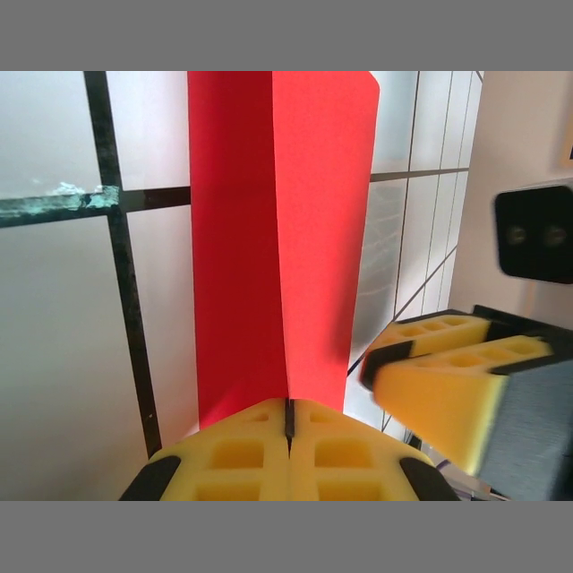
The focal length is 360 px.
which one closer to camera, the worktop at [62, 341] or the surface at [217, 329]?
The worktop at [62, 341].

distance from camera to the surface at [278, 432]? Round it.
Approximately 7 cm.

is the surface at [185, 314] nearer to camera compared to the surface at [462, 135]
Yes.

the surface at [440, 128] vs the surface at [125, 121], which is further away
Farther: the surface at [440, 128]

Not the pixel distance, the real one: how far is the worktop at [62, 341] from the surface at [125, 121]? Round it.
Roughly 4 cm.

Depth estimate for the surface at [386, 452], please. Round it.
Its depth is about 7 cm.

